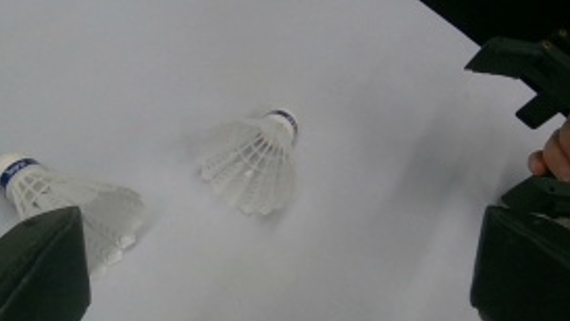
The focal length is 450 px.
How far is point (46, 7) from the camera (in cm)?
31.8
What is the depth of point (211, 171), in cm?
29.8
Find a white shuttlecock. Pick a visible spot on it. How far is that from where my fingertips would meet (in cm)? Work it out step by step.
Where the fingertips would meet: pixel (277, 225), depth ≈ 11.2 cm
White shuttlecock: pixel (248, 171), depth ≈ 30.7 cm
Forward = object depth - fingertip depth = 30.7 - 11.2 = 19.5 cm
Right of the fingertips ≈ -0.1 cm
Down from the fingertips ≈ -2.5 cm
Total distance = √(forward² + right² + down²) = √(19.5² + (-0.1)² + (-2.5)²) = 19.7 cm
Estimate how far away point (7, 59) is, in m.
0.289
